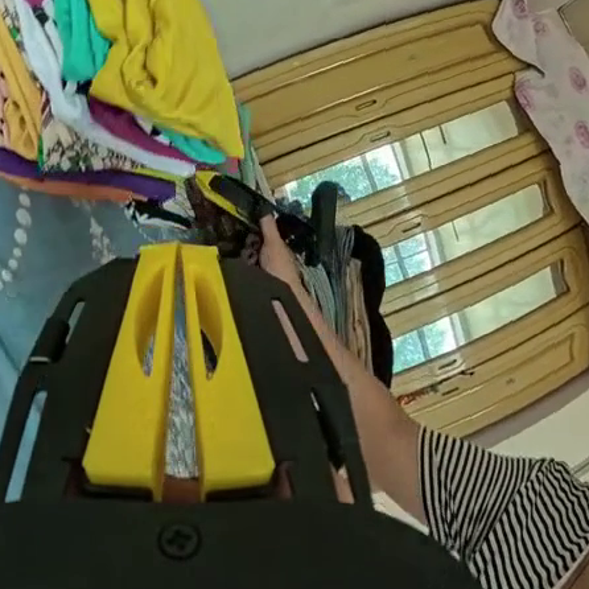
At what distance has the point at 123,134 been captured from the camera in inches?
11.55

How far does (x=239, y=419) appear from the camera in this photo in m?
0.074

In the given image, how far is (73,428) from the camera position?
6.1 cm

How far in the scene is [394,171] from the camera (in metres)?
1.500

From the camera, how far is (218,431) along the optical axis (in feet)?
0.231

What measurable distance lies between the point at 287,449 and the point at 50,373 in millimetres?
53

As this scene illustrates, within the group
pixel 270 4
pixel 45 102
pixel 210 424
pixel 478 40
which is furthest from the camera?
pixel 478 40

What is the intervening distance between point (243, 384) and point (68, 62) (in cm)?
25.7

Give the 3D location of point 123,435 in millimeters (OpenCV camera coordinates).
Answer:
(-32, 28, 64)

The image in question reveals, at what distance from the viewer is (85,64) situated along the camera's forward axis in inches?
7.72

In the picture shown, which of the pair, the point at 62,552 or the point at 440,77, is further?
the point at 440,77

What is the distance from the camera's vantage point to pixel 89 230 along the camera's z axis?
1.320 ft

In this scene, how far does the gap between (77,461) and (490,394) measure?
1910 mm

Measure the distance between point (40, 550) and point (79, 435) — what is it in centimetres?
2.5

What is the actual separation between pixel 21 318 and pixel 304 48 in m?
1.556

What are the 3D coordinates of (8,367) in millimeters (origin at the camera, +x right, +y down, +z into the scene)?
(-199, 59, 208)

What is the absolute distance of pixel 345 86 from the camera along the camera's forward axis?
4.563 ft

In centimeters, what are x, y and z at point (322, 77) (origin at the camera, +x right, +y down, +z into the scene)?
(16.2, -87.5, 138.2)

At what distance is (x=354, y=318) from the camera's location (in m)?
0.822

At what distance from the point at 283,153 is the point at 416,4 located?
0.922m

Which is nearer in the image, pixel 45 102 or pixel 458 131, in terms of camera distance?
pixel 45 102

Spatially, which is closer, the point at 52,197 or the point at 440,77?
the point at 52,197

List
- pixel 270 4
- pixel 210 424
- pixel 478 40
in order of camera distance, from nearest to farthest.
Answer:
pixel 210 424 → pixel 270 4 → pixel 478 40
